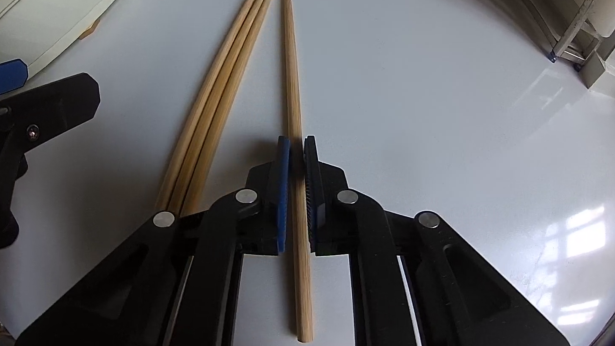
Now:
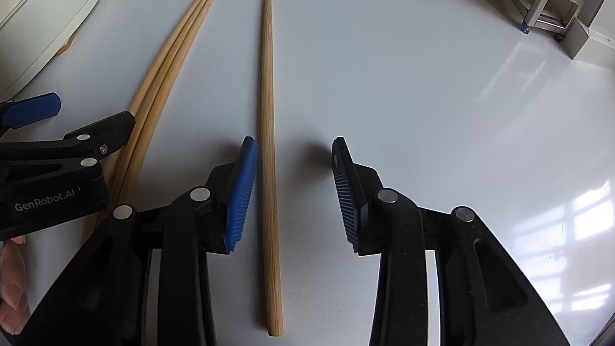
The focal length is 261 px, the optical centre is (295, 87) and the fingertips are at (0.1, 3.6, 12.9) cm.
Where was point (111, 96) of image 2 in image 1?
[138, 91]
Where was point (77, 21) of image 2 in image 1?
[104, 4]
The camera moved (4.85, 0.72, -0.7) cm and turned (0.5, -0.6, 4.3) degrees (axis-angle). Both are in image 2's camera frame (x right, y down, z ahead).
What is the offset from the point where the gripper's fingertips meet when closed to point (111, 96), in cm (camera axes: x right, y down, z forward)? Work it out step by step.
Match in image 1: (138, 91)
Lens distortion: too large to triangulate
Estimated depth ~ 15.5 cm
Right of the camera ~ -13.3 cm
Down from the camera ~ 0.7 cm
Offset = (right, down, depth) - fingertips = (-13.3, 0.7, 15.5) - (0.1, 3.6, 12.9) = (-13.4, -2.9, 2.6) cm
Would the fingertips close on that exact spot? no
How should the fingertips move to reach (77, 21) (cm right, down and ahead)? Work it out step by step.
Match in image 1: (104, 4)
Lens distortion: too large to triangulate
Estimated depth ~ 19.5 cm
Right of the camera ~ -22.8 cm
Down from the camera ~ -6.8 cm
Offset = (right, down, depth) - fingertips = (-22.8, -6.8, 19.5) - (0.1, 3.6, 12.9) = (-22.9, -10.4, 6.6) cm
Would the fingertips close on that exact spot? no
